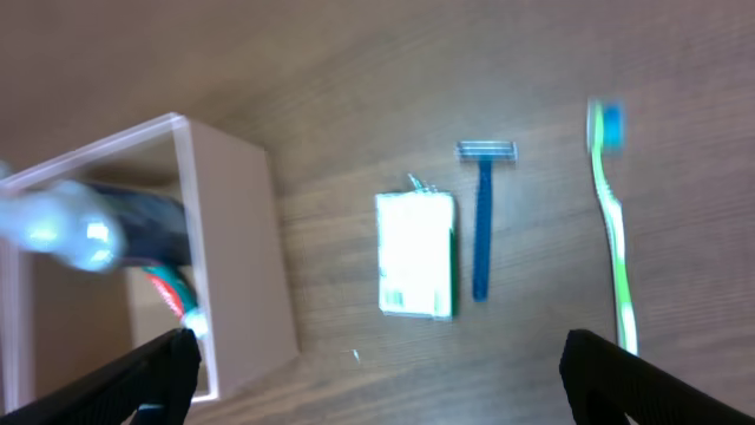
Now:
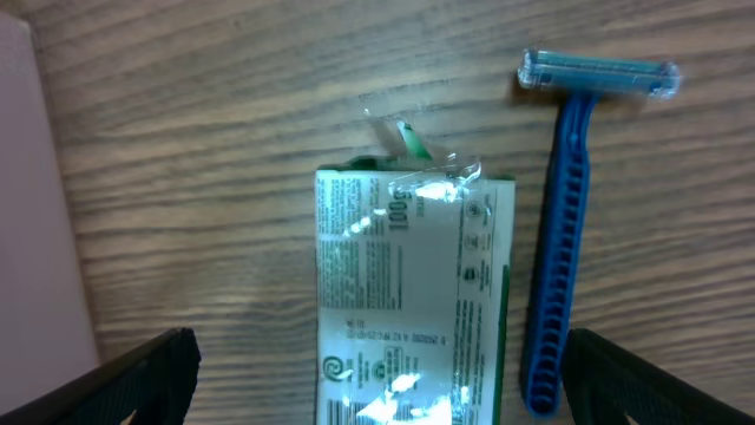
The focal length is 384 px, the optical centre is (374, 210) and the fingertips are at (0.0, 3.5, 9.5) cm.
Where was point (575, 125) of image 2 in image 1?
[486, 173]
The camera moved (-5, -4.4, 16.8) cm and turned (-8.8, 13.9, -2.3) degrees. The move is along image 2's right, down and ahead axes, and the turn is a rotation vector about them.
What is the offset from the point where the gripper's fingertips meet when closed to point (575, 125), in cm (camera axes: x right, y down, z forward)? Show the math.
Match in image 1: (486, 173)
Lens distortion: small
With the camera's turn undone = (486, 173) rotated by (8.8, -13.9, 2.3) degrees = (394, 117)
Disparity in x = 394 - 575 = -181 px
Pixels from centre = 394 - 374 = 20 px
Depth = (focal length * move right - pixels from centre * move ahead) / disparity = (384 * (-5) - 20 * 16.8) / (-181) = (-1920 - 336) / (-181) = -2256 / (-181) = 12.5 cm
Right of the camera = (x - centre x) * depth / focal length = (575 - 374) * 12.5 / 384 = 6.5 cm
Down from the camera = (y - centre y) * depth / focal length = (125 - 210) * 12.5 / 384 = -2.8 cm
Offset = (right, down, depth) - fingertips = (6.5, -2.8, 12.5) - (0.0, 3.5, 9.5) = (6.5, -6.3, 3.0) cm
Would closing now pinch that exact spot? no
